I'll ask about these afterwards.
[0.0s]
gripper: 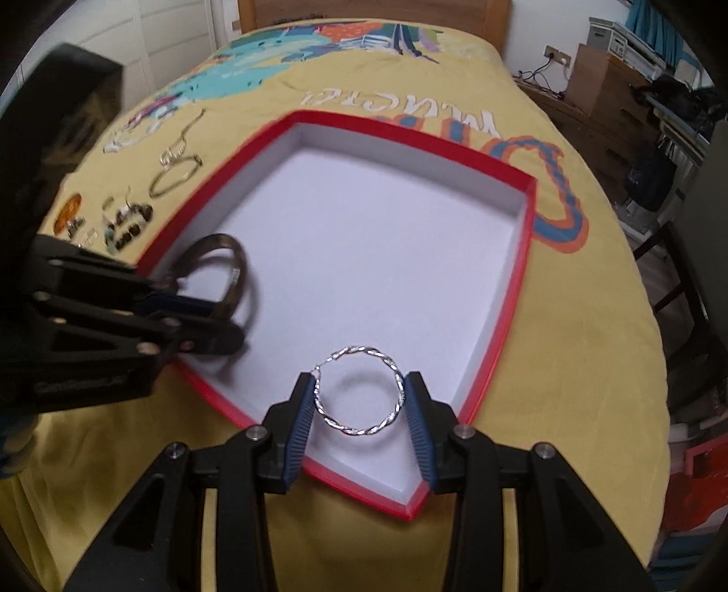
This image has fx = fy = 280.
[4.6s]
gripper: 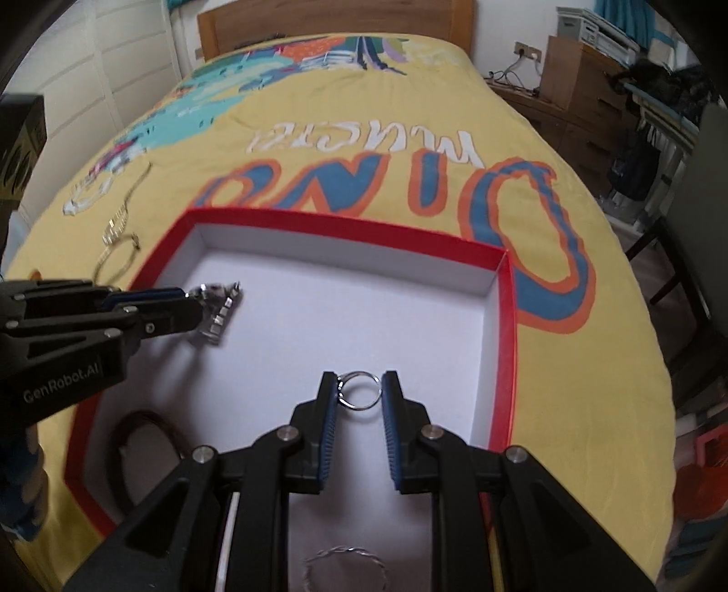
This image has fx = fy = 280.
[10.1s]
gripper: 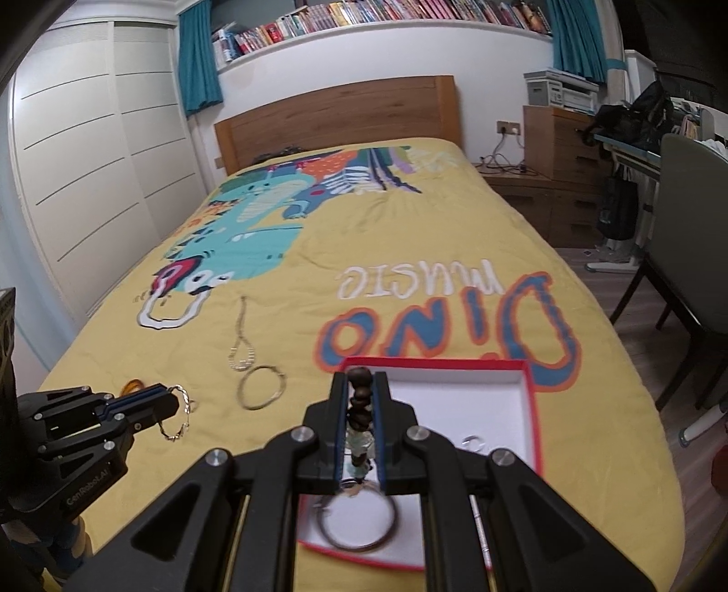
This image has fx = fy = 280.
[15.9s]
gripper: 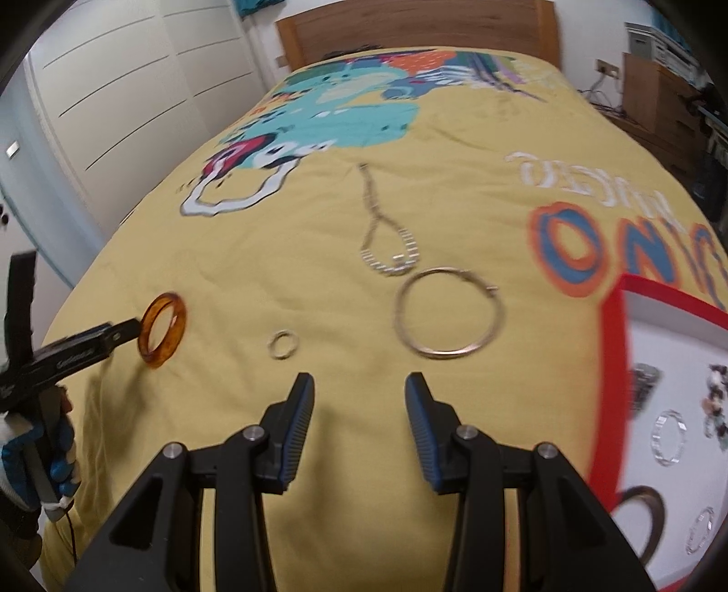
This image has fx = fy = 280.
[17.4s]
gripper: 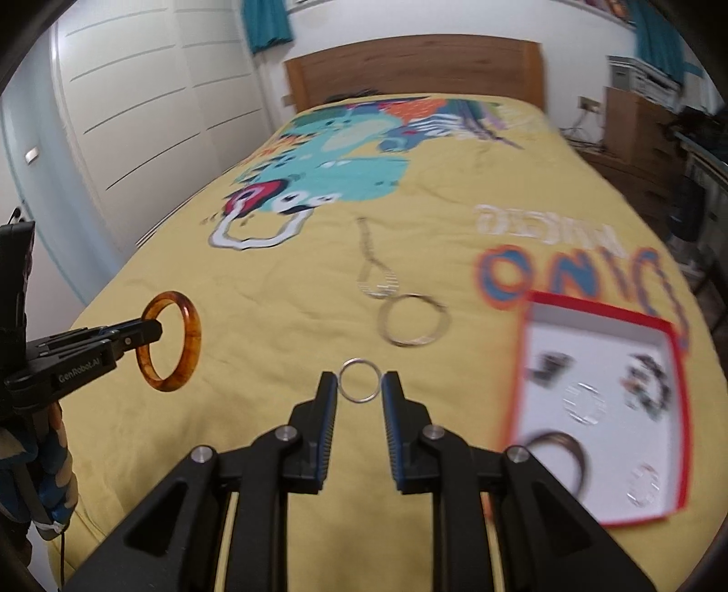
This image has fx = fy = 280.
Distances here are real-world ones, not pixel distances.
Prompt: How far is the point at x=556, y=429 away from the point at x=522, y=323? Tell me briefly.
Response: About 10.5 centimetres apart.

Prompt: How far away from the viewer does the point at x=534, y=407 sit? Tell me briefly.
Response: Approximately 19.4 centimetres.

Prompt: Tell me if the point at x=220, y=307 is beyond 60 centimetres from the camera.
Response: No.

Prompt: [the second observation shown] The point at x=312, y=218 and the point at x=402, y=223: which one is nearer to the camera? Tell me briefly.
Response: The point at x=312, y=218 is nearer the lens.

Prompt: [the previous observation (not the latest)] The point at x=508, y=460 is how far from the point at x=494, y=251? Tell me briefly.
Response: approx 16.2 centimetres

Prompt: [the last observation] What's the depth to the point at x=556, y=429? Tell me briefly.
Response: Maybe 17.4 centimetres.

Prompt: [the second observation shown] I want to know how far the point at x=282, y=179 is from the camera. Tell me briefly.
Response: That's 22.7 centimetres.

